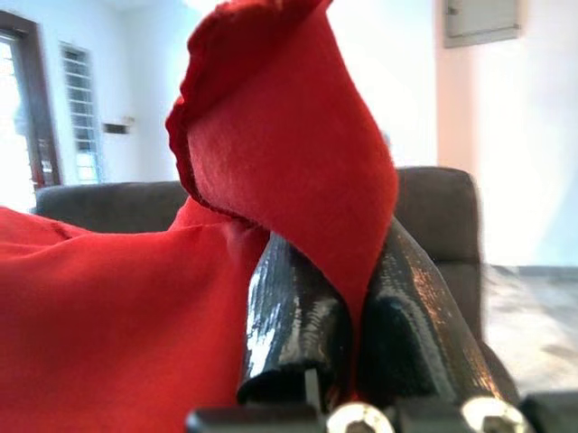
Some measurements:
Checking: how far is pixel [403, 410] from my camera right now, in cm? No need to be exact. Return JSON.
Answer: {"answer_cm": 6}
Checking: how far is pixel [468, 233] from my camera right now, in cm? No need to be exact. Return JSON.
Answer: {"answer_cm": 81}
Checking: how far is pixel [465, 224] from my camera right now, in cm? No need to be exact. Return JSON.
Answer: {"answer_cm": 81}
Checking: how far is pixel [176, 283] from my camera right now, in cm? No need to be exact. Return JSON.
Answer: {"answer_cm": 9}
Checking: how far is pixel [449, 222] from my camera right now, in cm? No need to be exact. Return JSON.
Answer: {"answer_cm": 81}
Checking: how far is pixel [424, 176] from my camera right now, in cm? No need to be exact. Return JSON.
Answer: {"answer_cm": 82}
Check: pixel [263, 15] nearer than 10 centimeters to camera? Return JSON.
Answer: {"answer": true}
